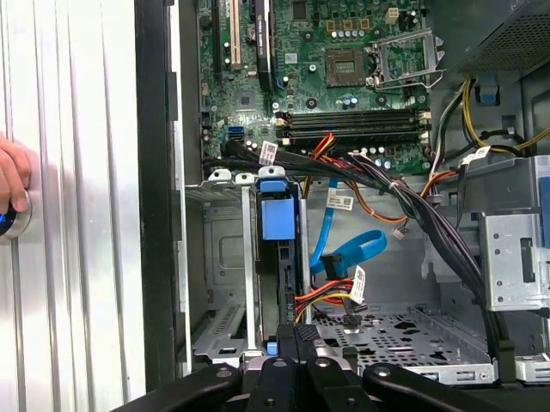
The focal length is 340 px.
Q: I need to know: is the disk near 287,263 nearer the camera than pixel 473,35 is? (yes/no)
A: Yes
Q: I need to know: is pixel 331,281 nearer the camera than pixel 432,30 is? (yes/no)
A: Yes
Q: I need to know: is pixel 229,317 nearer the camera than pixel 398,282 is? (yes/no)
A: Yes
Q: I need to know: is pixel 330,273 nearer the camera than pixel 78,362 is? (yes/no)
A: Yes
